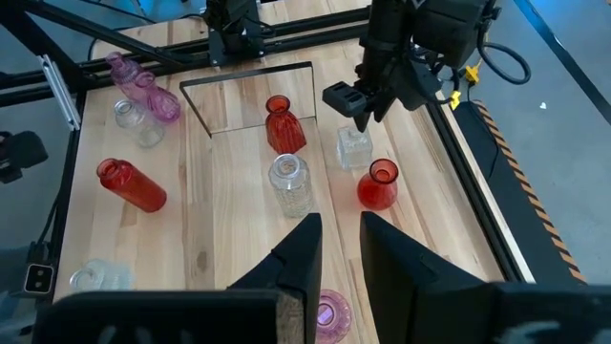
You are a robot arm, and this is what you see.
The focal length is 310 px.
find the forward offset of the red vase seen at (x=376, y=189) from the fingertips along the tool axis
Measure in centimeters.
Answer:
34.6 centimeters
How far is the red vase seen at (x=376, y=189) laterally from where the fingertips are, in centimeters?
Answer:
right 9.0 centimeters
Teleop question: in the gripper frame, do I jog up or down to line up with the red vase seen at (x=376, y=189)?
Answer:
down
